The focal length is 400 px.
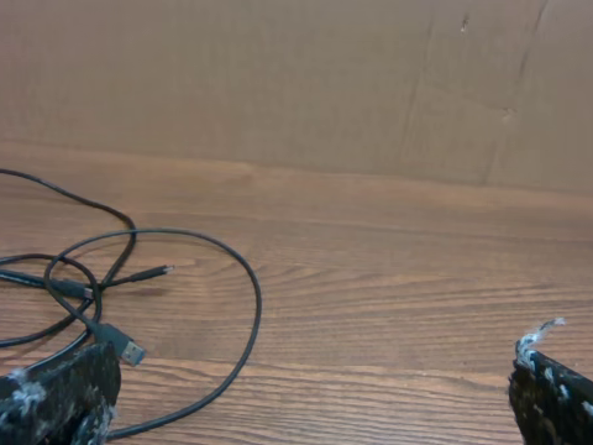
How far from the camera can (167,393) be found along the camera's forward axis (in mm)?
272

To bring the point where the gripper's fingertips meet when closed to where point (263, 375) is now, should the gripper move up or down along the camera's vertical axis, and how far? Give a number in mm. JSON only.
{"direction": "down", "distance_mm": 76}

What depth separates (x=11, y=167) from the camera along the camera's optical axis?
0.541 metres

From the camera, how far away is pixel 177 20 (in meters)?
0.522

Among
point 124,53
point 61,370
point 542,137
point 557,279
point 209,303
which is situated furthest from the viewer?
point 542,137

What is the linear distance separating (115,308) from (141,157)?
322mm

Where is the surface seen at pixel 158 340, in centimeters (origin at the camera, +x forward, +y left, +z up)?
(31.1, 10.4, -9.0)

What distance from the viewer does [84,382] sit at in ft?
0.275

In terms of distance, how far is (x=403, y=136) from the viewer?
0.590 m

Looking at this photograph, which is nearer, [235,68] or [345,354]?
[345,354]

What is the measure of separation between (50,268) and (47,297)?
0.091 feet

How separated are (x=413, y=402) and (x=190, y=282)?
0.214 metres

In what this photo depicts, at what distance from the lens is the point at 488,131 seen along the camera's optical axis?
0.585 meters

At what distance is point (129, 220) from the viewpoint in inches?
17.54

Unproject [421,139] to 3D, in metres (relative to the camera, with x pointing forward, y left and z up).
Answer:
(0.592, -0.189, 0.125)

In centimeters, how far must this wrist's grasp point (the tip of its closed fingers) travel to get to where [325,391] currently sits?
20.5

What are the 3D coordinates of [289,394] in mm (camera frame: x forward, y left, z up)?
(277, 4, -119)

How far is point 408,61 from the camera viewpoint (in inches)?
21.25

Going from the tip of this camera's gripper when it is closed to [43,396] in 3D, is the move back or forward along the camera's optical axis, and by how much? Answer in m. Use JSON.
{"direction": "back", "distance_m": 0.023}

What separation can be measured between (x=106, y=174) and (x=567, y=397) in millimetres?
567

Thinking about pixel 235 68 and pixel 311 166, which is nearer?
pixel 235 68

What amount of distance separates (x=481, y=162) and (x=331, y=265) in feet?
1.141

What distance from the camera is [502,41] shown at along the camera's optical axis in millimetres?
525

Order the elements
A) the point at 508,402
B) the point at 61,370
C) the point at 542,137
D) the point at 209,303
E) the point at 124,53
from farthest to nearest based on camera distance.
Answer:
the point at 542,137 > the point at 124,53 > the point at 209,303 > the point at 508,402 > the point at 61,370

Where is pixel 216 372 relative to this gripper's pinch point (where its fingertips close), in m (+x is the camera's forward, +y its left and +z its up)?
(0.194, 0.061, -0.073)

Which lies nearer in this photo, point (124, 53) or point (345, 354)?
point (345, 354)

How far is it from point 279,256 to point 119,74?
35.2 centimetres
